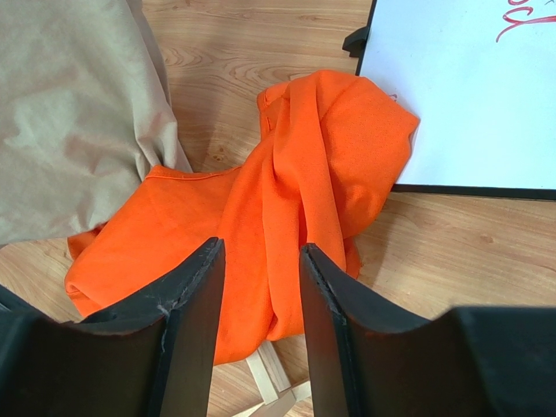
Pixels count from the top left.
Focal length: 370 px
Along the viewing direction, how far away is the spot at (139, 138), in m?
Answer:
0.334 metres
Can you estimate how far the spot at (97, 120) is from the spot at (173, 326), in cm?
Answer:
29.5 centimetres
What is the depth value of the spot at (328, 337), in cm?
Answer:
8.2 centimetres
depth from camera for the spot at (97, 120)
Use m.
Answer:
0.315 metres
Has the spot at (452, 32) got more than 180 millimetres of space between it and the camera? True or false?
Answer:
true
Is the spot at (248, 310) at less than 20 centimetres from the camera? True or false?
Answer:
false
